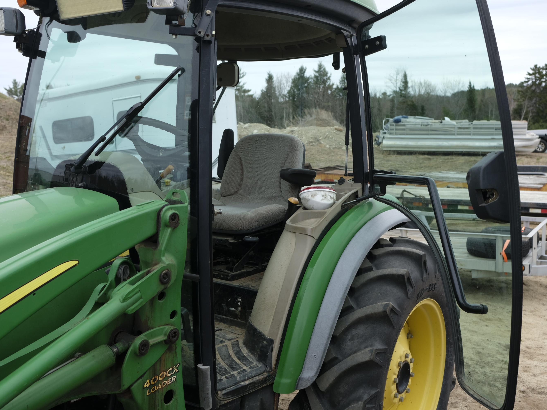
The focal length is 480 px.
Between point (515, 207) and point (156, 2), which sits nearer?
point (156, 2)

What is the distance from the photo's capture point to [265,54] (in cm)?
322

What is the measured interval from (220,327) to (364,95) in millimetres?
1465

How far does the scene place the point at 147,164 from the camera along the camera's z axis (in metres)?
1.99

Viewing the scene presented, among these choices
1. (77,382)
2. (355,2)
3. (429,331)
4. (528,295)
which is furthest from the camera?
(528,295)

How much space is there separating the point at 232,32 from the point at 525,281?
5590mm

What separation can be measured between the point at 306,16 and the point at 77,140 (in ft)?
3.86

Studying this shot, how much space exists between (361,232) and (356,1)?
1127 mm

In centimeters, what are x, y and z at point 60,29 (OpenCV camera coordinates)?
(-101, -83, 226)

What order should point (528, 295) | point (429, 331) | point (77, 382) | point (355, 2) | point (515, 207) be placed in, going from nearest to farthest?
point (77, 382), point (515, 207), point (355, 2), point (429, 331), point (528, 295)

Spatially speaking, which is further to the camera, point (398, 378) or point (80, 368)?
point (398, 378)

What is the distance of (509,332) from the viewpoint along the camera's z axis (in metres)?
2.05

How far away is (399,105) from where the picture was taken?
2418 mm

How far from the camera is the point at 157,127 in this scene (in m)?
1.99

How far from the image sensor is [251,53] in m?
3.25

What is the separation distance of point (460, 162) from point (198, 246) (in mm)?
1222

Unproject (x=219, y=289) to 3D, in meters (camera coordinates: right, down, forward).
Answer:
(-0.30, 0.48, 2.68)

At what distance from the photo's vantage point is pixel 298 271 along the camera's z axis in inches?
88.6

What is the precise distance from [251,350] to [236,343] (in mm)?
133

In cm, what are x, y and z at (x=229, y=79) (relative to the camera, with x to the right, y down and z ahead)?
(-30, -86, 325)

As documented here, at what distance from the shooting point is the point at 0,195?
10916 mm

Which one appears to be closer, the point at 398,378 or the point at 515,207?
the point at 515,207

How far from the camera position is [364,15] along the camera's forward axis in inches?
95.1
